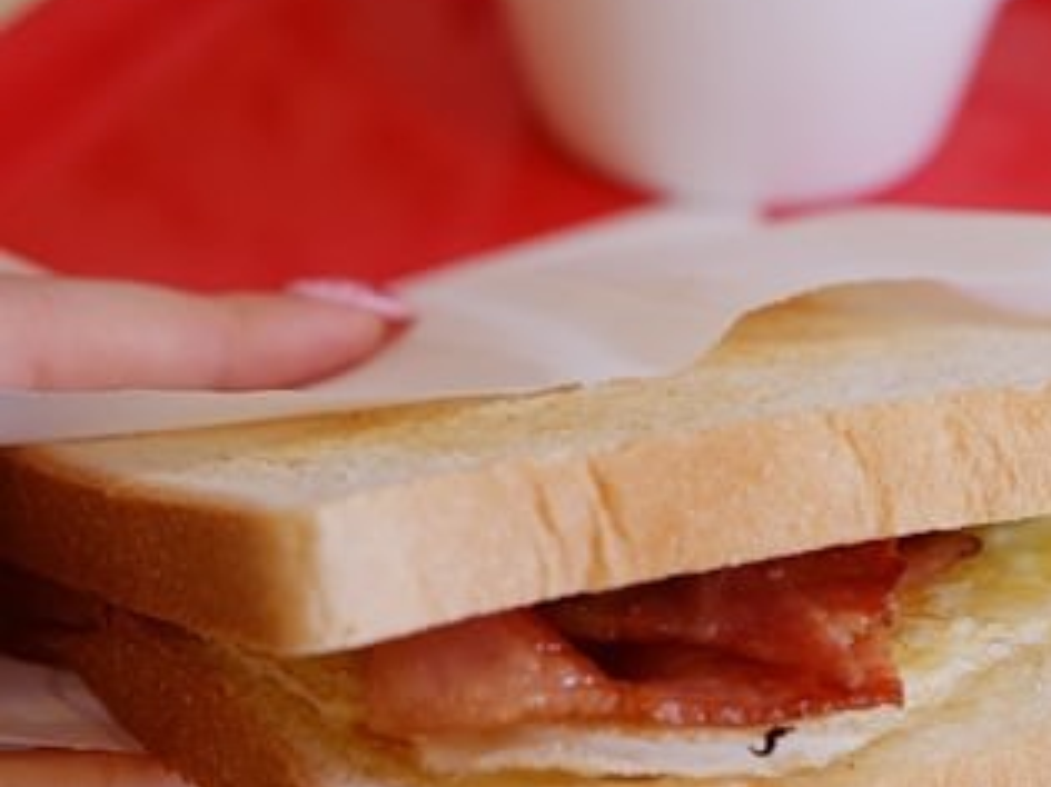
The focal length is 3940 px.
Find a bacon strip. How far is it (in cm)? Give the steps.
Position in the image: (665, 648)
Edges: (365, 701), (972, 548)
Apparent size = √((972 - 365)² + (701 - 548)²) = 626 px
Physical size ≈ 5.9 cm
Distance = focal length · physical size / apparent size = 3940 · 5.9 / 626 = 37.1 cm
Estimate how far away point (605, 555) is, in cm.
36.0
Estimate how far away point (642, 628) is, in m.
0.373
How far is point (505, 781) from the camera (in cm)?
36.0
